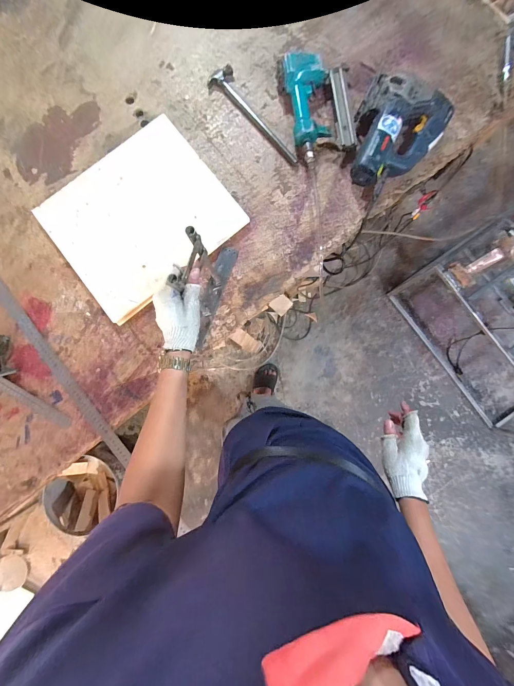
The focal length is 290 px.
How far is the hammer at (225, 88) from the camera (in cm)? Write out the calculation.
Opposite edges: (222, 68), (294, 167)
Physical size across the view ≈ 29.3 cm
Apparent size = √((294 − 222)² + (167 − 68)²) = 122 px
Depth = focal length × physical size ÷ apparent size = 290 × 29.3 ÷ 122 = 69.6 cm
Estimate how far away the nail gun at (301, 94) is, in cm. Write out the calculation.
Opposite edges: (289, 52), (308, 166)
Physical size across the view ≈ 26.3 cm
Apparent size = √((308 − 289)² + (166 − 52)²) = 116 px
Depth = focal length × physical size ÷ apparent size = 290 × 26.3 ÷ 116 = 65.8 cm
